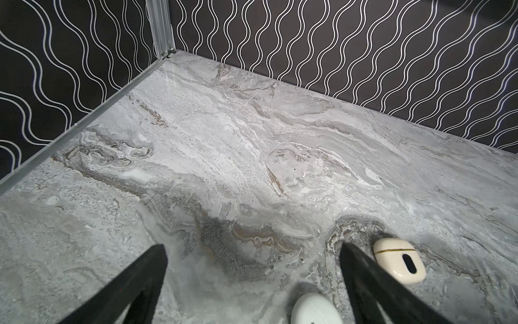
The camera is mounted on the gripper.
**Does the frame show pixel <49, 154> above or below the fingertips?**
In the frame, pixel <49, 154> is above the fingertips.

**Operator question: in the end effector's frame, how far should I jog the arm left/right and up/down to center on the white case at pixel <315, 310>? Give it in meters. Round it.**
Move 0.06 meters right and 0.11 meters down.

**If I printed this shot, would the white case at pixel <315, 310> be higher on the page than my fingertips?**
No.

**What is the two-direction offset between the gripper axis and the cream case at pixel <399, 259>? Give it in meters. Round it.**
You'd move 0.17 meters right and 0.11 meters down.

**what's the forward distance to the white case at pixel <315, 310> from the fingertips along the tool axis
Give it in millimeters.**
27 millimeters ahead.

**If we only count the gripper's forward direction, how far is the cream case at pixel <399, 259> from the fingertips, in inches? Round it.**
Still 3 inches.

